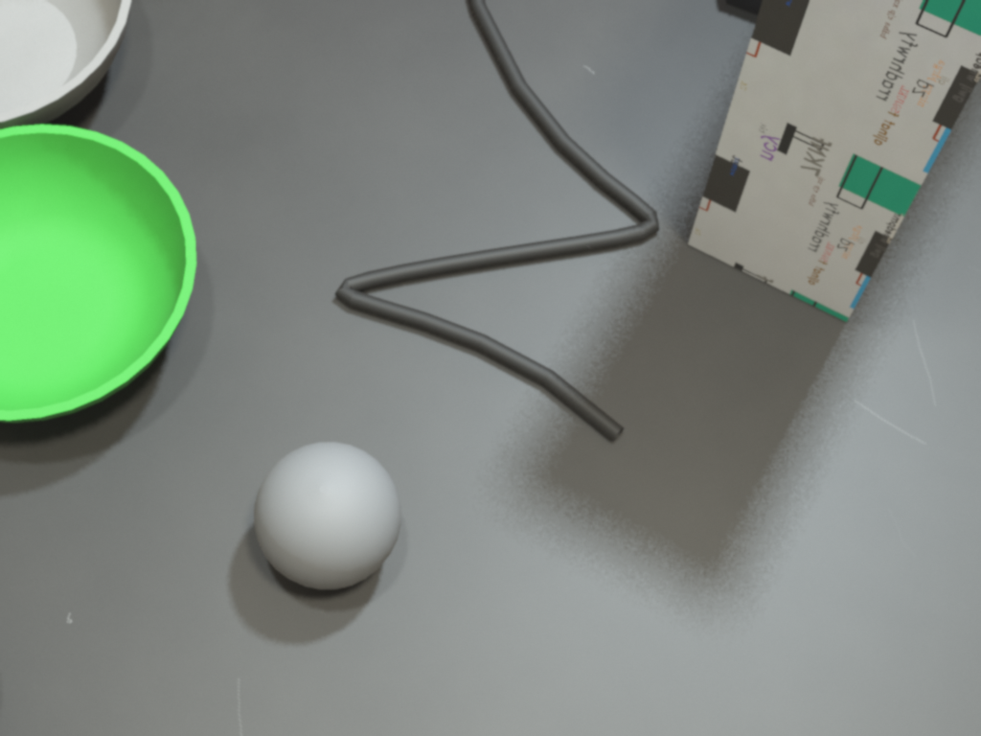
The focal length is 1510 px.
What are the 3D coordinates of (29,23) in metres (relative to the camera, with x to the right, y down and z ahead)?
(-0.163, -0.122, 0.535)

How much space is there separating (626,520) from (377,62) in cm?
18.9

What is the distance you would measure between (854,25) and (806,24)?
1.4 centimetres

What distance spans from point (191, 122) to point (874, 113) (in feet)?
0.780

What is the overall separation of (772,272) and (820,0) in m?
0.129

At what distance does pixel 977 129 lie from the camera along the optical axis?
0.535 meters

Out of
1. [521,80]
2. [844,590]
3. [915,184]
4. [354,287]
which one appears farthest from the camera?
[521,80]

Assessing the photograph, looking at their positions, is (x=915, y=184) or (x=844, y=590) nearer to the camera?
(x=915, y=184)

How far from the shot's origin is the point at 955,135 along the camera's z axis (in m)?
0.533

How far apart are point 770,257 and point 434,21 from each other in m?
0.153

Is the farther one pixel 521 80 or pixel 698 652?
pixel 521 80

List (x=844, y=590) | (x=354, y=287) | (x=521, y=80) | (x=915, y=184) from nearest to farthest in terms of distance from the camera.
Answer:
(x=915, y=184) → (x=844, y=590) → (x=354, y=287) → (x=521, y=80)

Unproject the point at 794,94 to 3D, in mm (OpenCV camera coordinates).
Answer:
(84, -76, 419)

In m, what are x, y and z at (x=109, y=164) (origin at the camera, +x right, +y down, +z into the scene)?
(-0.122, -0.065, 0.487)

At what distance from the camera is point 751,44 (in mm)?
411

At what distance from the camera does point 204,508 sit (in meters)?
0.464

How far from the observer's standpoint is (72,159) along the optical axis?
0.489 meters

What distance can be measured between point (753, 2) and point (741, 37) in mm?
13

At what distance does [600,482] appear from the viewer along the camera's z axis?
0.472 metres

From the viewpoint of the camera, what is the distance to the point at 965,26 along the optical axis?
36.6 cm

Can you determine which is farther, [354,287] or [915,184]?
[354,287]

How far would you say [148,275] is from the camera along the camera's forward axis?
0.488m

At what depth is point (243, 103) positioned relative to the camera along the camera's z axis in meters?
0.528
